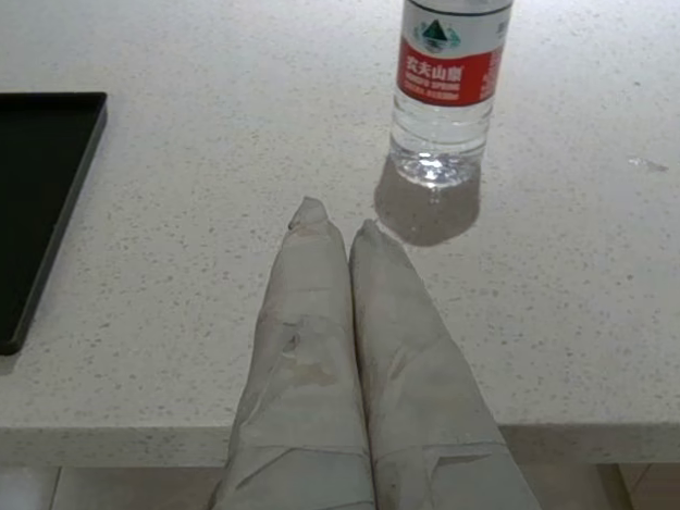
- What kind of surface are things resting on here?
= They are on a pale, speckled countertop.
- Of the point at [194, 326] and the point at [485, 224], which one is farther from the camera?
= point at [485, 224]
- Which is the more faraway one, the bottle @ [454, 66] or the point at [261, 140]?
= point at [261, 140]
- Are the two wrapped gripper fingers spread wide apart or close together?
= They are close together, nearly touching along their length.
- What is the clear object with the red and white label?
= A plastic water bottle
